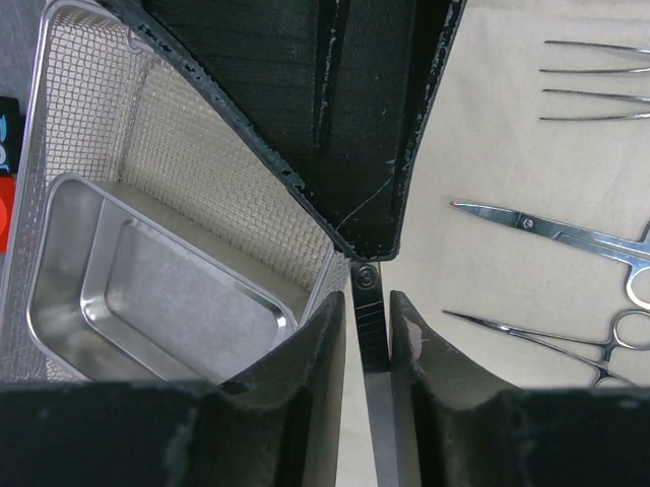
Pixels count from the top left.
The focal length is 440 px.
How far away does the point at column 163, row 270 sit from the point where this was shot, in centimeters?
37.6 centimeters.
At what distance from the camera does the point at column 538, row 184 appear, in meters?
0.246 meters.
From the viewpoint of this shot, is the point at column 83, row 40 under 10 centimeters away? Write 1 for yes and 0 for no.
0
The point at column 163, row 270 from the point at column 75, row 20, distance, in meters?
0.189 meters.
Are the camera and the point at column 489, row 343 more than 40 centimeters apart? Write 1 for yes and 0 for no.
0
